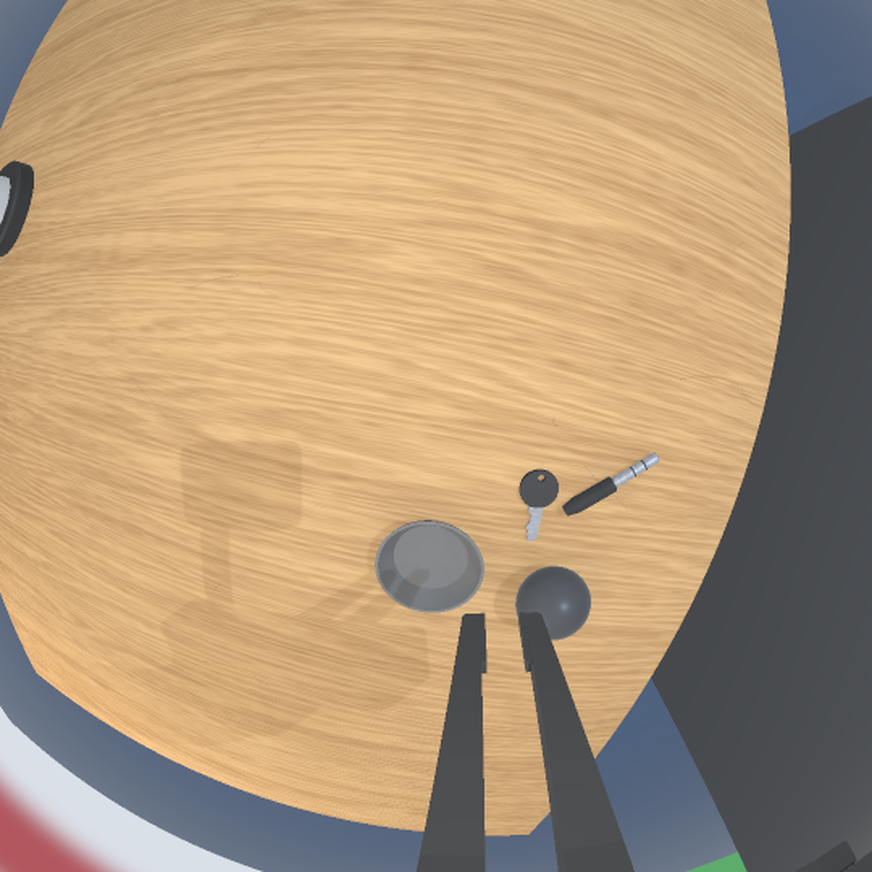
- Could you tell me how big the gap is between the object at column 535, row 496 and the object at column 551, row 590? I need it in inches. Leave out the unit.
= 0.6
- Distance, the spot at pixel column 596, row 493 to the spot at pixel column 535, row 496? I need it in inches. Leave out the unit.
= 1.3
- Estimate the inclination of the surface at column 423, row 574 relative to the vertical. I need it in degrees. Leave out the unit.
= 90
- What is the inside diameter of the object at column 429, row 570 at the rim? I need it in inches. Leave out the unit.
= 2.2
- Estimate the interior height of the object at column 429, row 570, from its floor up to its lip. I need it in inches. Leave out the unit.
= 0.5
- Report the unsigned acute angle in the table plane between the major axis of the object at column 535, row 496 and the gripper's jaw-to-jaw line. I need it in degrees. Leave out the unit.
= 88
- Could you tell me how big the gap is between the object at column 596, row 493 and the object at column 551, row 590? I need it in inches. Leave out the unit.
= 1.1
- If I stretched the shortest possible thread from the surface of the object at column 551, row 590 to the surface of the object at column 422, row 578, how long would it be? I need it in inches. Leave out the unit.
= 0.8
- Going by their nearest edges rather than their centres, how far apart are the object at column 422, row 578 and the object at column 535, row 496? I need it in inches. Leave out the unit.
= 1.1
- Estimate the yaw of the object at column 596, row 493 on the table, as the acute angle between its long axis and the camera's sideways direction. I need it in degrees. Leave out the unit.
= 31
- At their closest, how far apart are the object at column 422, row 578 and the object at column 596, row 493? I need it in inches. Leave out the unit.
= 2.0
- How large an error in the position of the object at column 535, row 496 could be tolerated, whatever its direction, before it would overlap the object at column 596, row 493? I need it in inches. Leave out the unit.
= 0.2
